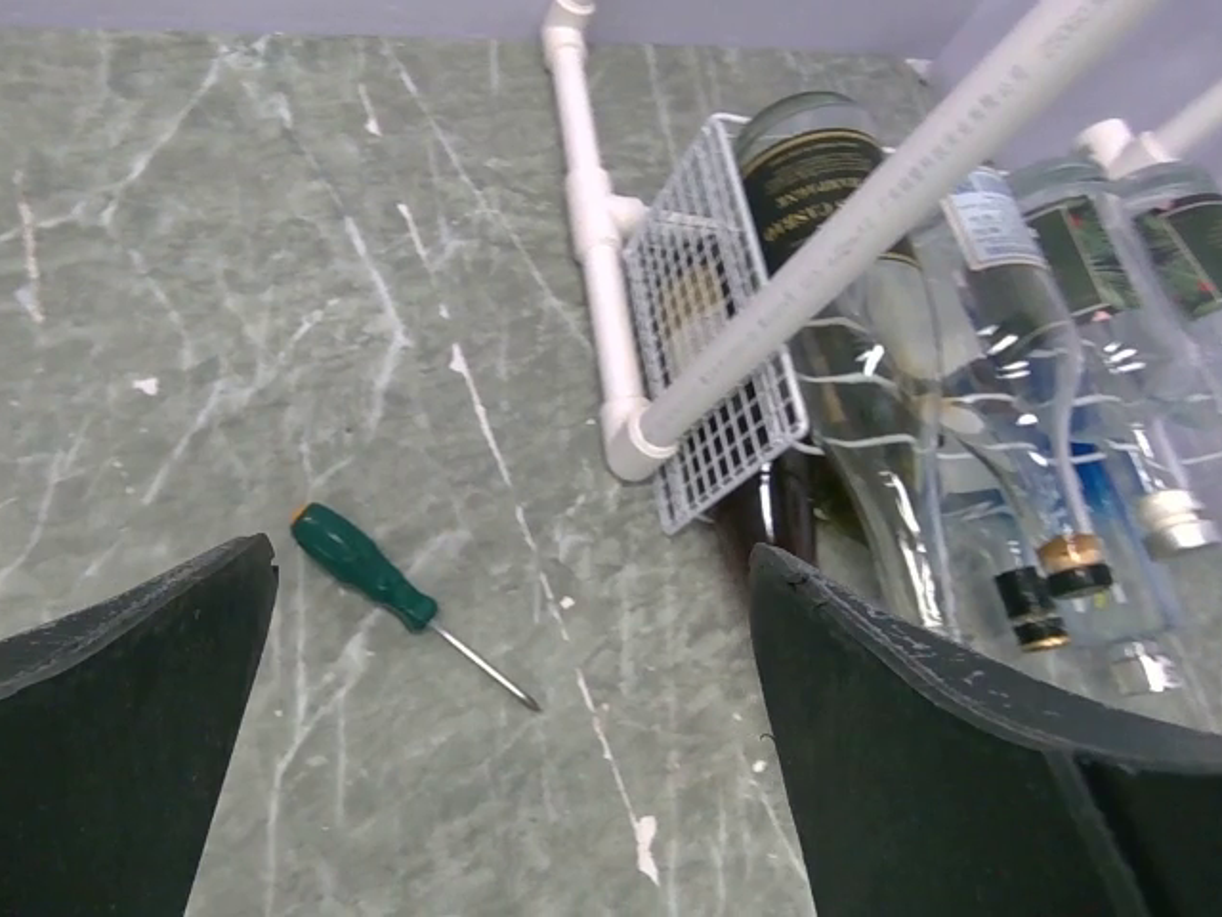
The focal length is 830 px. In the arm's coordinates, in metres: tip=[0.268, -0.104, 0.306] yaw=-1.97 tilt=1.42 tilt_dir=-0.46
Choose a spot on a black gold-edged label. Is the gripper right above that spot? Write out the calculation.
Black gold-edged label: pixel (810, 170)
Going straight down, the gripper lands at: (328, 788)
Offset right in the picture ≈ 0.182 m
Offset up in the picture ≈ 0.279 m
Picture right, in the arm's axes = (cos(yaw), sin(yaw)) = (cos(-1.97), sin(-1.97)) = (-0.389, -0.921)
Picture up, in the arm's axes = (-sin(yaw), cos(yaw)) = (0.921, -0.389)
Move = offset right × picture right + offset up × picture up = 0.182 × (-0.389, -0.921) + 0.279 × (0.921, -0.389) = (0.186, -0.276) m
Goal = tip + move = (0.268, -0.104) + (0.186, -0.276) = (0.454, -0.380) m
Length of the move = √(0.186² + (-0.276)²) = 0.333 m
Lined up (within 0.02 m)? 0.333 ≥ 0.02, so no
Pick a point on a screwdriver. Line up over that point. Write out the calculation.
Screwdriver: pixel (333, 543)
Going straight down, the gripper lands at: (328, 788)
Offset right in the picture ≈ -0.016 m
Offset up in the picture ≈ 0.112 m
Picture right, in the arm's axes = (cos(yaw), sin(yaw)) = (cos(-1.97), sin(-1.97)) = (-0.389, -0.921)
Picture up, in the arm's axes = (-sin(yaw), cos(yaw)) = (0.921, -0.389)
Move = offset right × picture right + offset up × picture up = -0.016 × (-0.389, -0.921) + 0.112 × (0.921, -0.389) = (0.109, -0.029) m
Goal = tip + move = (0.268, -0.104) + (0.109, -0.029) = (0.377, -0.133) m
Length of the move = √(0.109² + (-0.029)²) = 0.113 m
Lined up already (within 0.02 m)? 0.113 ≥ 0.02, so no
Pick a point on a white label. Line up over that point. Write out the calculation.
White label: pixel (997, 239)
Going straight down, the gripper lands at: (328, 788)
Offset right in the picture ≈ 0.286 m
Offset up in the picture ≈ 0.256 m
Picture right, in the arm's axes = (cos(yaw), sin(yaw)) = (cos(-1.97), sin(-1.97)) = (-0.389, -0.921)
Picture up, in the arm's axes = (-sin(yaw), cos(yaw)) = (0.921, -0.389)
Move = offset right × picture right + offset up × picture up = 0.286 × (-0.389, -0.921) + 0.256 × (0.921, -0.389) = (0.125, -0.363) m
Goal = tip + move = (0.268, -0.104) + (0.125, -0.363) = (0.393, -0.467) m
Length of the move = √(0.125² + (-0.363)²) = 0.384 m
Lined up already (within 0.02 m)? 0.384 ≥ 0.02, so no
